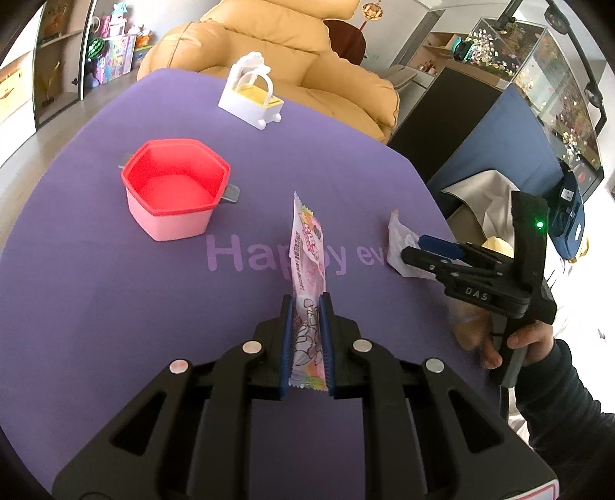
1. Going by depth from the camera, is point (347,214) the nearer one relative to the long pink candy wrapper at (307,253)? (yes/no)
no
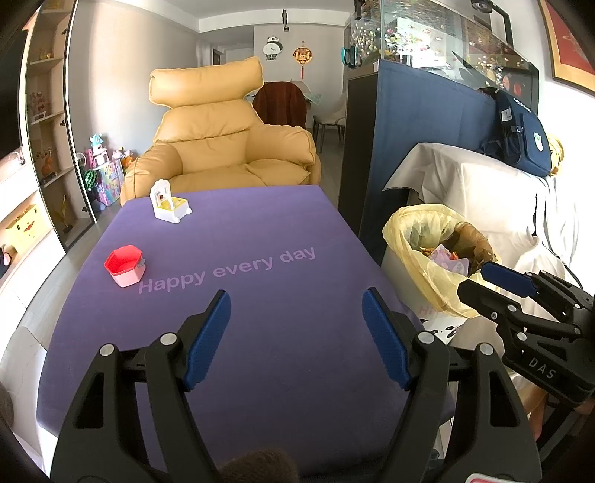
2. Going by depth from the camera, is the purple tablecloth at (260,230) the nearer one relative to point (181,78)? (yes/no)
yes
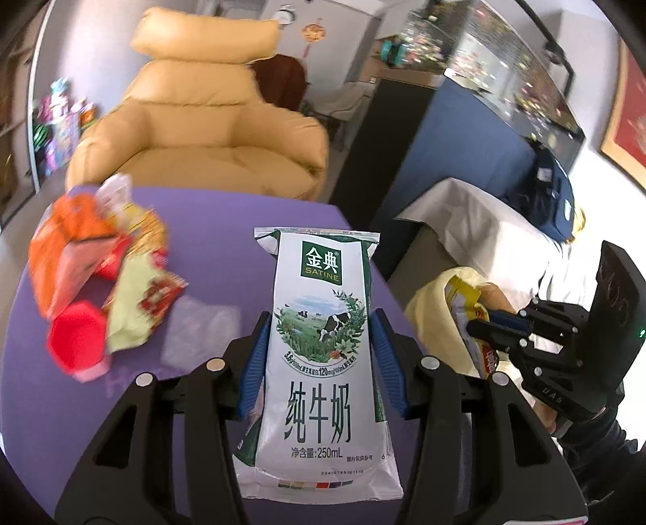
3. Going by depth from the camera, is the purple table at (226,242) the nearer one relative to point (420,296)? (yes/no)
yes
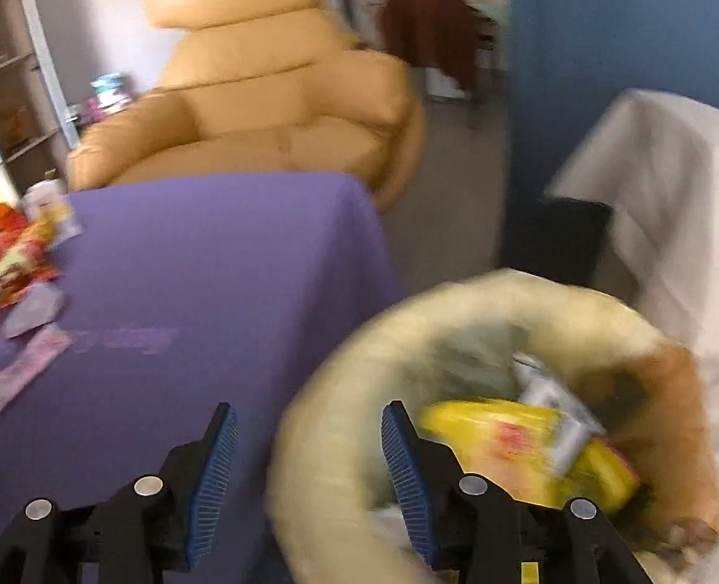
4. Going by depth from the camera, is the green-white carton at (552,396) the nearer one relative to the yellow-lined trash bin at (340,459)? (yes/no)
no
